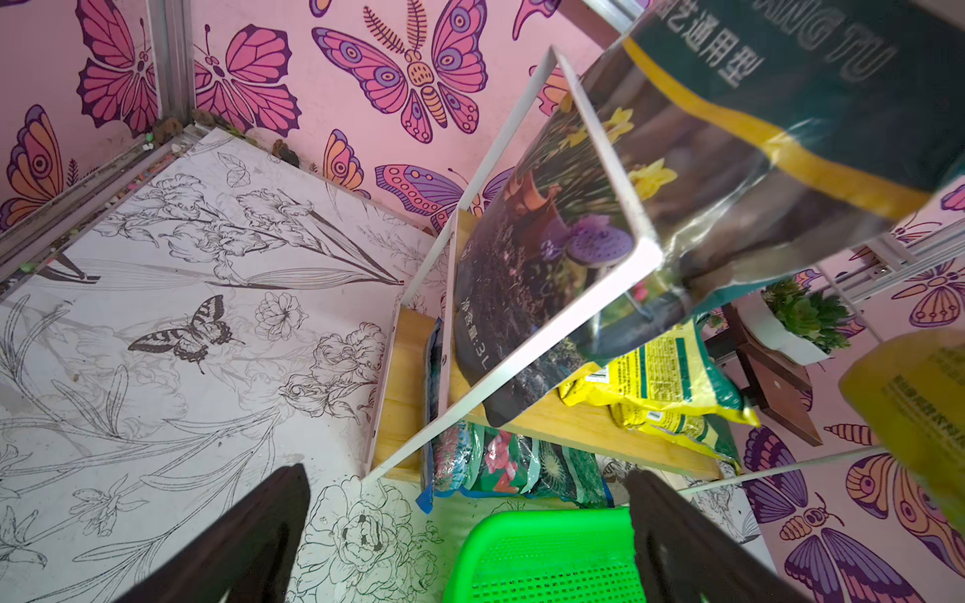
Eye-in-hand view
Q1. To spot the white frame bar near (x=645, y=258) near the beginning of an edge-to-edge sweep of the photo, should the sweep begin at the right or left edge?
A1. right

Q2. What sign is the glossy flower-printed soil bag near (x=782, y=116)'s horizontal offset from centre if leftward counts as positive, negative or positive?
A2. negative

Q3. If I pad the canvas so the glossy flower-printed soil bag near (x=782, y=116) ends up centred, which side needs the extra padding, left or right?
A3. right

